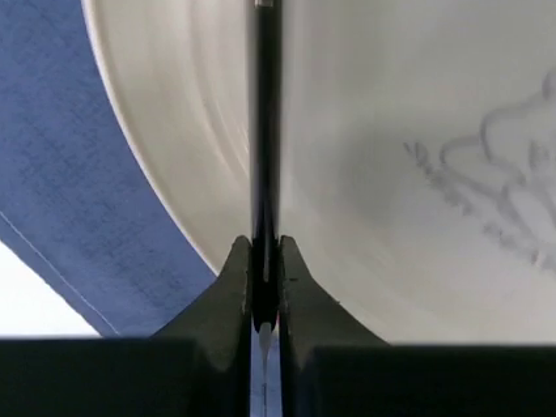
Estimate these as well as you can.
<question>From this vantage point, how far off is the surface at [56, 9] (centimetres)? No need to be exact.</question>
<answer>roughly 15 centimetres</answer>
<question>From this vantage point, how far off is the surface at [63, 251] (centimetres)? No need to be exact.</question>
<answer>roughly 23 centimetres</answer>
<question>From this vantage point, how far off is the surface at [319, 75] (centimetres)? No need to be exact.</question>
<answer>roughly 12 centimetres</answer>
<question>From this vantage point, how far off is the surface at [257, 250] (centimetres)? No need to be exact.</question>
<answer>roughly 13 centimetres</answer>
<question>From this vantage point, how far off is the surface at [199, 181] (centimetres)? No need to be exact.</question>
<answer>roughly 15 centimetres</answer>
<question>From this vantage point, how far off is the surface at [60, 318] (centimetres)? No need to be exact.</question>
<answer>roughly 30 centimetres</answer>
